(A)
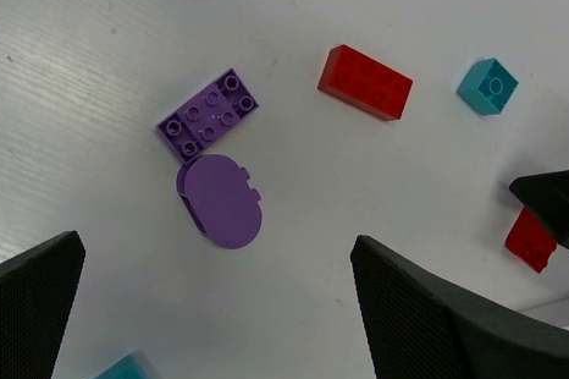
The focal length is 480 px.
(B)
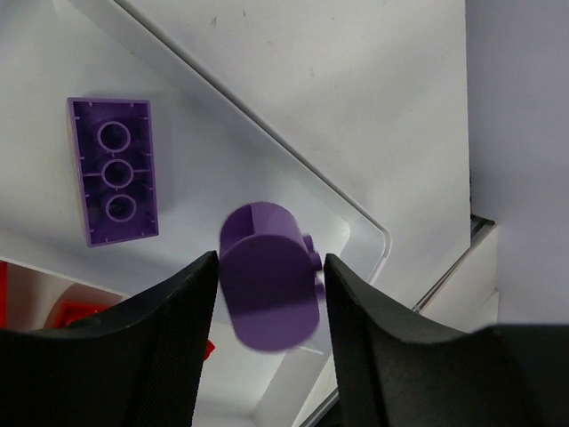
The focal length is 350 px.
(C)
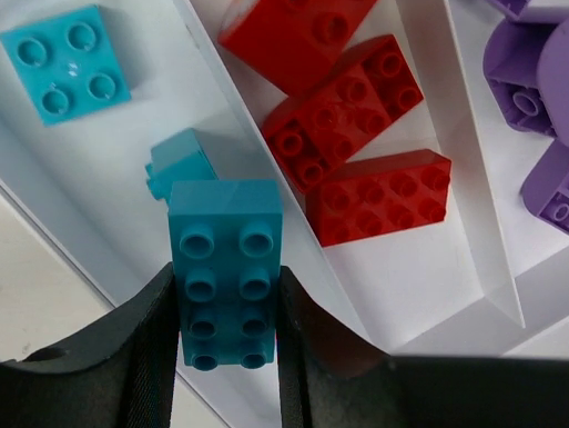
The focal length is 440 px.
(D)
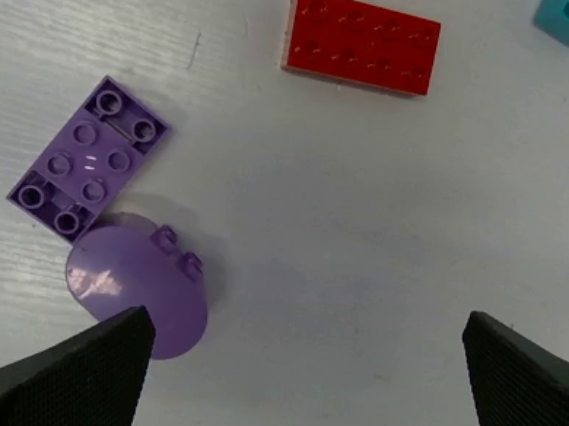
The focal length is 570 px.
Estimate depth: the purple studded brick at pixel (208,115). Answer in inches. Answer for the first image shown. The distance between the lens and the purple studded brick at pixel (208,115) is 12.0 inches.
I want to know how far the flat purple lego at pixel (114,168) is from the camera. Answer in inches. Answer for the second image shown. From where the picture was taken, the flat purple lego at pixel (114,168) is about 5.8 inches away.
